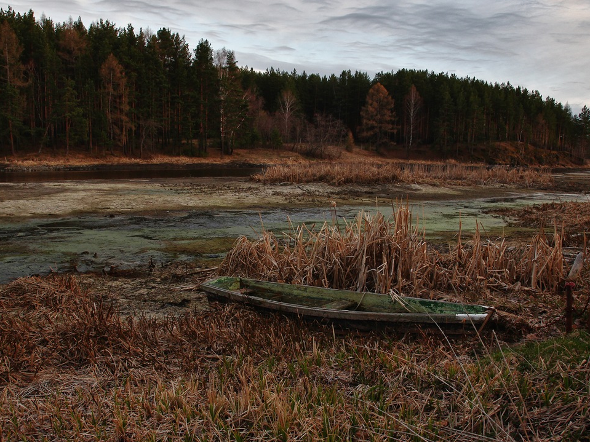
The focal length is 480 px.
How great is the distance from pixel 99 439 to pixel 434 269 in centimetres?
489

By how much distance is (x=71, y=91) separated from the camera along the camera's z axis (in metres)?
44.5

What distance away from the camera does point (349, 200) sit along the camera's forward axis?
20302 millimetres

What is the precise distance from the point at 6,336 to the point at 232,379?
100 inches

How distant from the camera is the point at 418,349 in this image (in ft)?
14.9

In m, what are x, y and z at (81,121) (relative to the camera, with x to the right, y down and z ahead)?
(-20.39, -9.52, 45.30)

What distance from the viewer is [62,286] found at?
6.68 m

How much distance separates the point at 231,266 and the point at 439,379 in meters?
4.53

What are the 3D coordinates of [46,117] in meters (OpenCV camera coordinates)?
(-25.65, -10.67, 48.88)

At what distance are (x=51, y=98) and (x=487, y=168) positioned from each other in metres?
46.6

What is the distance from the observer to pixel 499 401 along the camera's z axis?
3.27 metres

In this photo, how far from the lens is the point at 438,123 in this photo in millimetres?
71764

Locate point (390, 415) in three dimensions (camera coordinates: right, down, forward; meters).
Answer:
(0.63, 1.27, 3.13)

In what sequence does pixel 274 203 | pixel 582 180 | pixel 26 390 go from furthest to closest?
pixel 582 180, pixel 274 203, pixel 26 390

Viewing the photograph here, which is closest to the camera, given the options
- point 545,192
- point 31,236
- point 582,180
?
point 31,236

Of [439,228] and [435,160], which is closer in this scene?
[439,228]

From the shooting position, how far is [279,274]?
6.95 m

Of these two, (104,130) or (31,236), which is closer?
(31,236)

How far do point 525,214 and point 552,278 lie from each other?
409 inches

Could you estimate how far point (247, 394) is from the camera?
3.44 meters

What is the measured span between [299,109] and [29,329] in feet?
239

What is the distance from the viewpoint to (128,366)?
170 inches

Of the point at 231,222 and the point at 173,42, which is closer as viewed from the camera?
the point at 231,222
